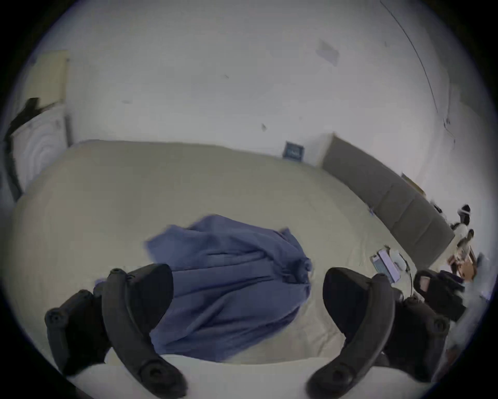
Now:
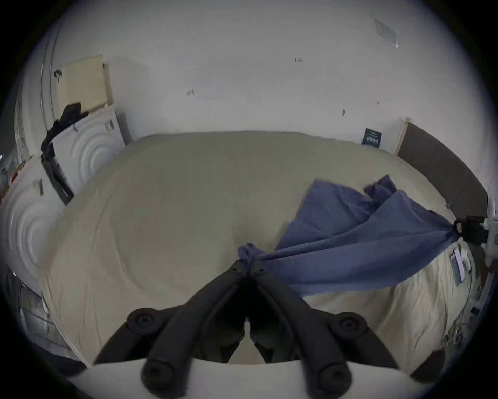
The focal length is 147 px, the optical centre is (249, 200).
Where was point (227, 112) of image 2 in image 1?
[155, 123]
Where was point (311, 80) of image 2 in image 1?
[236, 96]
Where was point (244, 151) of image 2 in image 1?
[156, 161]
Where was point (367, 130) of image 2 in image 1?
[288, 144]
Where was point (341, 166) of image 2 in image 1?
[241, 175]
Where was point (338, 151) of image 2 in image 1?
[248, 162]
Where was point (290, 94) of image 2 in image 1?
[213, 109]
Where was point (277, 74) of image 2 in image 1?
[204, 90]
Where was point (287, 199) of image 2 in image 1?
[171, 201]
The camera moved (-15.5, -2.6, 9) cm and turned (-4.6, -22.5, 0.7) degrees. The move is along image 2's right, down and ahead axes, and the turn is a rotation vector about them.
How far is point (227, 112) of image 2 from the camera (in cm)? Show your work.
Match in image 1: (155, 123)
Lens distortion: too large to triangulate
Estimated depth: about 79.6 cm
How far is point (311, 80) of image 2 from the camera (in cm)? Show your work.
Match in image 1: (236, 96)
Lens distortion: too large to triangulate
Estimated depth: about 61.6 cm
